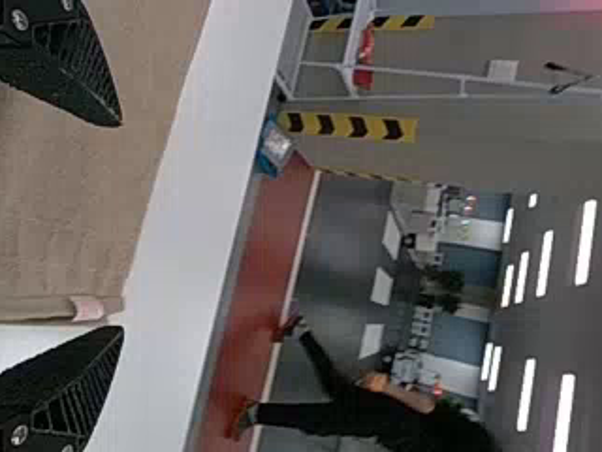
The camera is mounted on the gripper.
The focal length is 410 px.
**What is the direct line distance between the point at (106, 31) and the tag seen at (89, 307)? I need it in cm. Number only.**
22.6

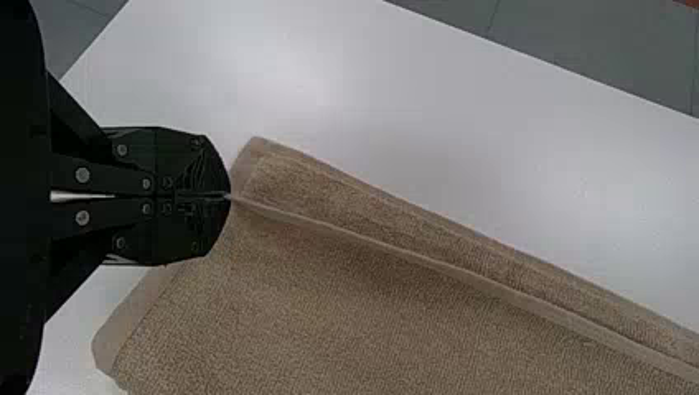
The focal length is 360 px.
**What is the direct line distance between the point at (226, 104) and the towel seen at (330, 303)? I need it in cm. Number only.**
16.7

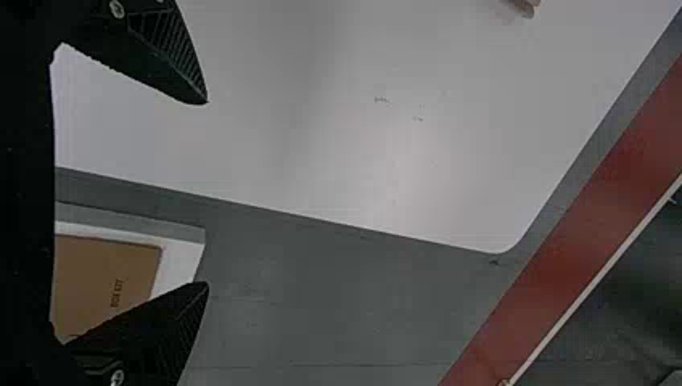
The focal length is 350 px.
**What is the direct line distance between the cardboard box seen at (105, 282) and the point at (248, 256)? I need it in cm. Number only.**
45.7

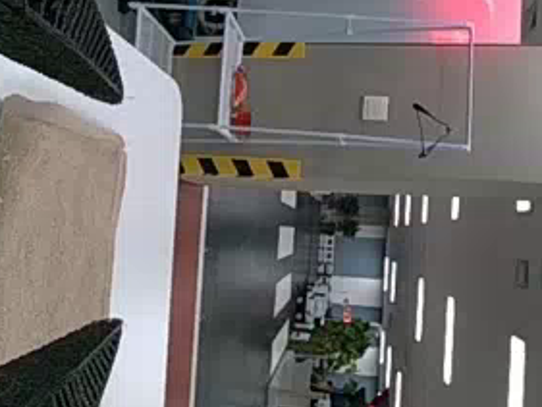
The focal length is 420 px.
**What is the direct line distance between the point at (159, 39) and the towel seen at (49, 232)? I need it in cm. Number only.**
201.0

